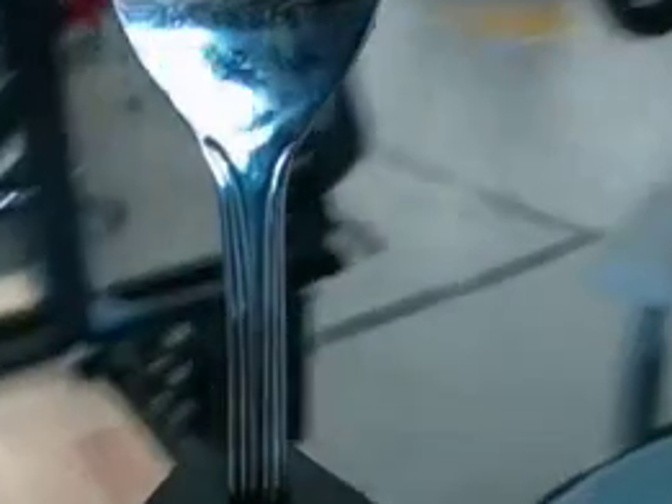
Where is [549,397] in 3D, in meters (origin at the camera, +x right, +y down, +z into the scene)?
(0.536, 0.380, 2.259)

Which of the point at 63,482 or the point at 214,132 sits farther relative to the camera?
the point at 63,482

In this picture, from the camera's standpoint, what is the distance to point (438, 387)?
7.567ft

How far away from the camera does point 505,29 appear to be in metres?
5.55

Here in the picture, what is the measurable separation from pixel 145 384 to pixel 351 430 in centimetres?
146.0

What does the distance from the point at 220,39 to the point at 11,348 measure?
2.184 ft

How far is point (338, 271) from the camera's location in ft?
2.87

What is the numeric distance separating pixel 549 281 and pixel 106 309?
7.618 ft

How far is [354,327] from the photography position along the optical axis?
2.61 meters

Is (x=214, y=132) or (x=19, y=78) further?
(x=19, y=78)

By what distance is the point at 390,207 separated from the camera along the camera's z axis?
3.48 meters

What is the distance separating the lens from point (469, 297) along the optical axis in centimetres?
279.3

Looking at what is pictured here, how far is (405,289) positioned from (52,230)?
2.25m

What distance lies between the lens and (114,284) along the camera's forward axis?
77.9 cm

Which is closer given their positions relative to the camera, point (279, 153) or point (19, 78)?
point (279, 153)

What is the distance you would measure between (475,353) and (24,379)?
6.269 ft

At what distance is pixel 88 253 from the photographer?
2.198 ft

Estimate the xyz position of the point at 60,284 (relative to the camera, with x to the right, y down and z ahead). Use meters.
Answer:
(-0.230, 0.026, 0.673)

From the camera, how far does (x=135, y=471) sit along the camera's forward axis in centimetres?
57.5

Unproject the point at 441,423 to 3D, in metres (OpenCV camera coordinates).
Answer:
(0.256, 0.433, 2.152)

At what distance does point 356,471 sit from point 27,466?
4.792ft
